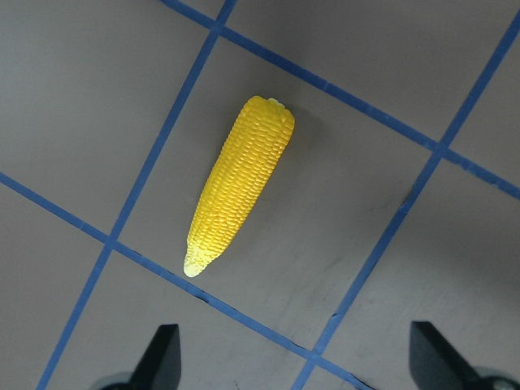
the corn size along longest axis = 7 inches
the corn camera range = 12 inches
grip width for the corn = 2 inches
